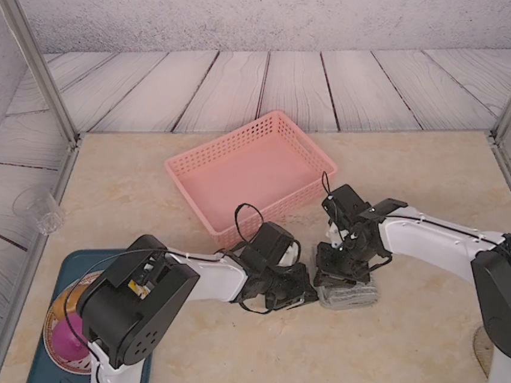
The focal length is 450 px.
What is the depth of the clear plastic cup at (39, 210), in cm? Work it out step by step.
Edges: (20, 191), (58, 229)
Actual span ≈ 11.9 cm
Span in the image = √((58 - 20)² + (229 - 191)²) = 54 px
Depth = focal length × actual span / span in the image = 450 × 11.9 / 54 = 99.2 cm
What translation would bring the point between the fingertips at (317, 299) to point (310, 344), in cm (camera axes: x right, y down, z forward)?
-1.9, 7.2, -5.2
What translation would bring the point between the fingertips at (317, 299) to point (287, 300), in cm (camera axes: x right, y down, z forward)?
-6.4, -2.0, -7.6
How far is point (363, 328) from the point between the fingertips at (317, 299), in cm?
10.5
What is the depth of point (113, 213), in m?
1.08
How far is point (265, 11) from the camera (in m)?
1.00
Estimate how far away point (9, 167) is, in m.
0.99
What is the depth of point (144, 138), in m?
1.23
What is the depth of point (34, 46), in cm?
104.5
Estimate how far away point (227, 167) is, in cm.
114.2
